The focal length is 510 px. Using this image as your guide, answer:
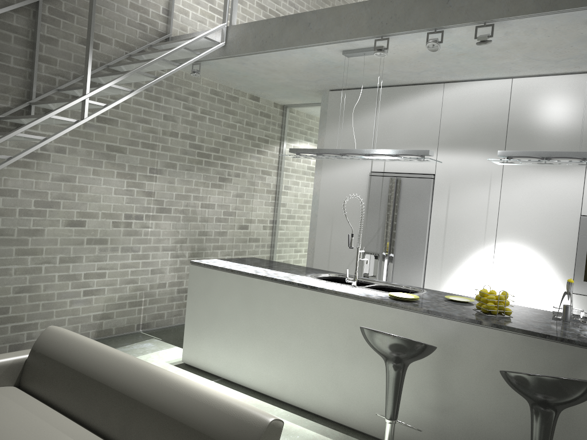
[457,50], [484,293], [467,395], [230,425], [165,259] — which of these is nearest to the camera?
[230,425]

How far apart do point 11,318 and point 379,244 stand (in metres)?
3.70

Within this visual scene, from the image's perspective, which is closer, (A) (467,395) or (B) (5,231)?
(A) (467,395)

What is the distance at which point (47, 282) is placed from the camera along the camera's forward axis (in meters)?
4.80

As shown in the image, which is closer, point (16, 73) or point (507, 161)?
point (507, 161)

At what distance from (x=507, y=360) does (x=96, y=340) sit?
13.1 feet

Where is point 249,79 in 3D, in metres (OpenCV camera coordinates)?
(-0.53, -1.66, 6.01)

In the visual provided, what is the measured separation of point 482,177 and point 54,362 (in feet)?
13.3

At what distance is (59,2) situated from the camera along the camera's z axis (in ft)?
15.2

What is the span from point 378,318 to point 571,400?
1423 millimetres

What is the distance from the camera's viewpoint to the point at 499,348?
121 inches

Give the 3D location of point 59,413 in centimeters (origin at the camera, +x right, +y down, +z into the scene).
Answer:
(-124, 102, 269)

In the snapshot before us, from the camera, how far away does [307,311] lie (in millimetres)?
3931

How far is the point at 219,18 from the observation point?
6216mm

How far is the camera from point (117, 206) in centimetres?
532

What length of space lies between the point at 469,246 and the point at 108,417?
149 inches

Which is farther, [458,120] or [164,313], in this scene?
[164,313]

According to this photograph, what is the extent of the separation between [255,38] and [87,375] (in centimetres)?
343

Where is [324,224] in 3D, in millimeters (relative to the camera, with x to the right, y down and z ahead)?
(376, 59, 6121)

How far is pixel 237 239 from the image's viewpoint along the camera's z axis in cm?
685

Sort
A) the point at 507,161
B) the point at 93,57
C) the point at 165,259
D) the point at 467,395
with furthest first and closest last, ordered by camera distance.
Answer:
the point at 165,259 → the point at 93,57 → the point at 507,161 → the point at 467,395

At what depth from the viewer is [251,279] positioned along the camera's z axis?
428 centimetres

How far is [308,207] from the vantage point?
706cm
